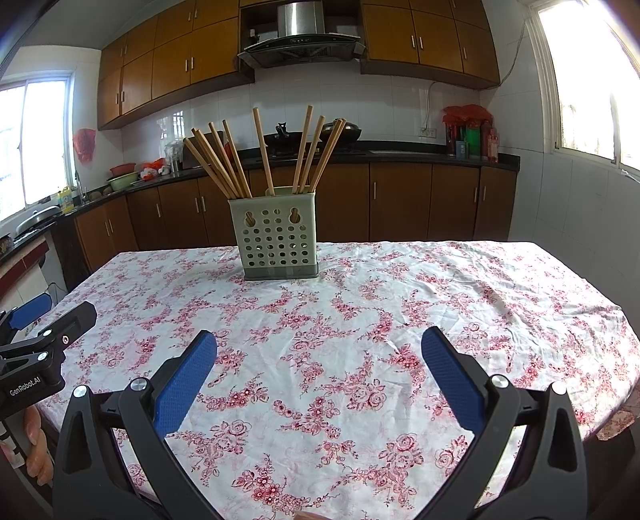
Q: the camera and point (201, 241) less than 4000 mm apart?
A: Yes
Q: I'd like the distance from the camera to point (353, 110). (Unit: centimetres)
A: 173.6
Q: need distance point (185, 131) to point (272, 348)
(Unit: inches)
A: 92.5
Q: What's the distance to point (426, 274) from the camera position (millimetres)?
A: 405
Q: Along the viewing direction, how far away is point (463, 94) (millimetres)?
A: 1559
